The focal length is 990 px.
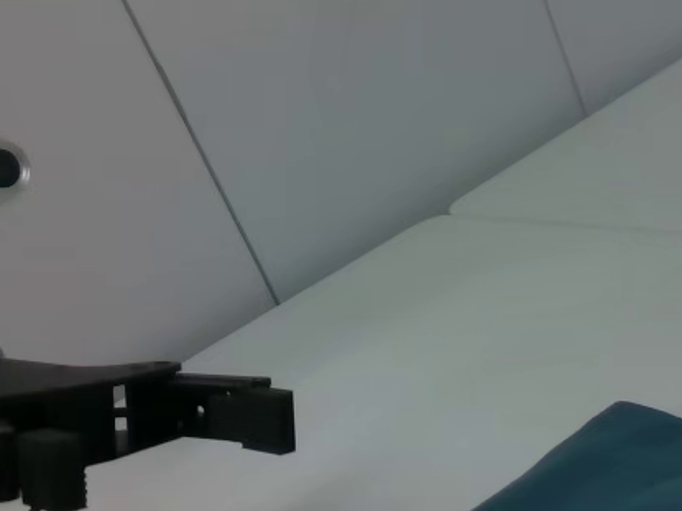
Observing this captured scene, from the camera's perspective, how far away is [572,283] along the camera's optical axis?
66.4 centimetres

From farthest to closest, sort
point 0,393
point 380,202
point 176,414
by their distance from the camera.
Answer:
point 380,202
point 176,414
point 0,393

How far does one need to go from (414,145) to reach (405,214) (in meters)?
0.07

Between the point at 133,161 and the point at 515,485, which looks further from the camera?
the point at 133,161

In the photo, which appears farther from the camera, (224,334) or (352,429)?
(224,334)

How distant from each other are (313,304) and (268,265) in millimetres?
103

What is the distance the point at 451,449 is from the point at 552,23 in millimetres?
618

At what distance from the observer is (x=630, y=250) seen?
0.67m

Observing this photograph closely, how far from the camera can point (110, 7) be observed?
865mm

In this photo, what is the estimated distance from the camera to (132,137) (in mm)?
890

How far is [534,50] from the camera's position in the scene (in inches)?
40.23

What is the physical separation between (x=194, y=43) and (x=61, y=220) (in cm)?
19.4

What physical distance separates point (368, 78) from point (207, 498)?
48.0cm

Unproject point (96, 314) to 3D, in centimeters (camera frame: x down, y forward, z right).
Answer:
(5.3, 90.3, -21.7)

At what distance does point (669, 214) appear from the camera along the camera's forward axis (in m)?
0.69

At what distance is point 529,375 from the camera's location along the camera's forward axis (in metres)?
0.57

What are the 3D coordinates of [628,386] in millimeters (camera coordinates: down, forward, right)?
(68, 508, 149)

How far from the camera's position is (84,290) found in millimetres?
896

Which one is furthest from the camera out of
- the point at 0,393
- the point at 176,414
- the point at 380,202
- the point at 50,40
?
the point at 380,202

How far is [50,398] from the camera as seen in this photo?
393 mm

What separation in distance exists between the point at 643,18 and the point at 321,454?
0.68 metres

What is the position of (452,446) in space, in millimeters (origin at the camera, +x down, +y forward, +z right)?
(104, 538, 61)

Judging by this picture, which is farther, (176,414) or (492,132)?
(492,132)
